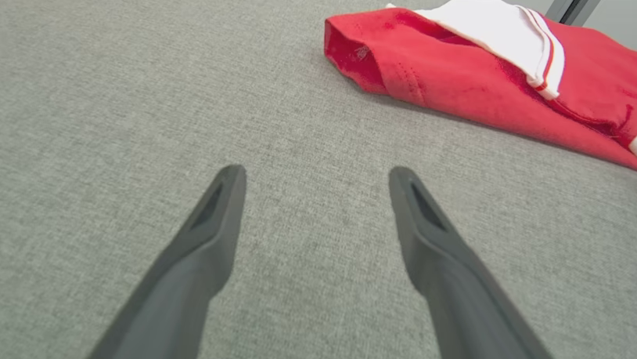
**Question:** How far back from the lens is the point at (427, 88)? Roughly is fine.
**Answer:** 21 centimeters

**Question:** Does the point at (354, 294) or the point at (60, 76) sit farther from the camera?
**Answer:** the point at (60, 76)

**Question:** What's the camera's distance to the point at (118, 202)? Roughly is fine.
**Answer:** 16 centimeters

